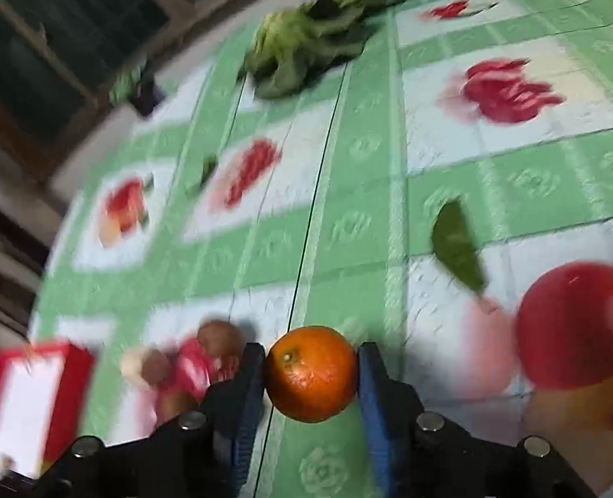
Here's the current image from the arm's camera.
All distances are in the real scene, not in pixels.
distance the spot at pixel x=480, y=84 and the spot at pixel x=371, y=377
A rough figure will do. 8 inches.
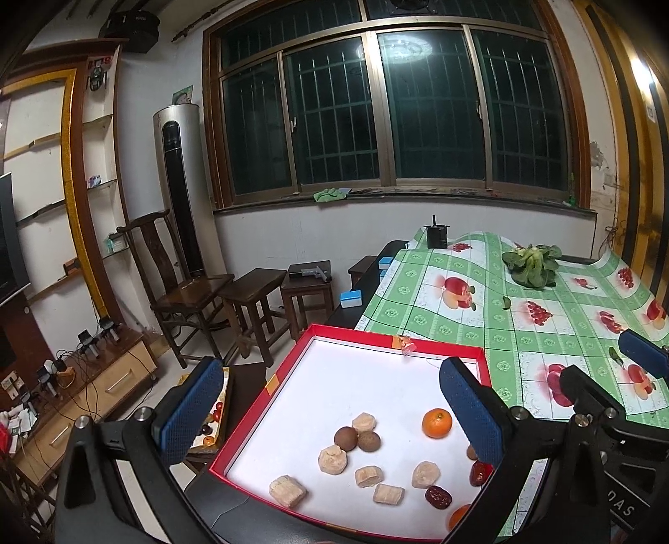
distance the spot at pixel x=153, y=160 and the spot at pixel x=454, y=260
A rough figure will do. 76 inches.
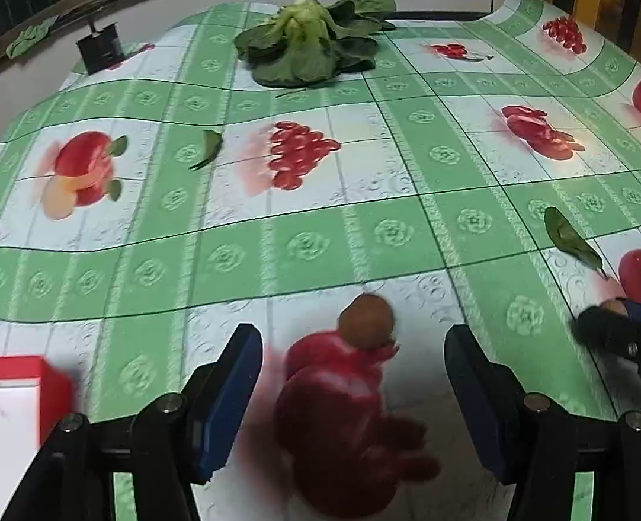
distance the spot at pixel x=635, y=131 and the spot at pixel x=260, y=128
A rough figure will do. 15 inches.
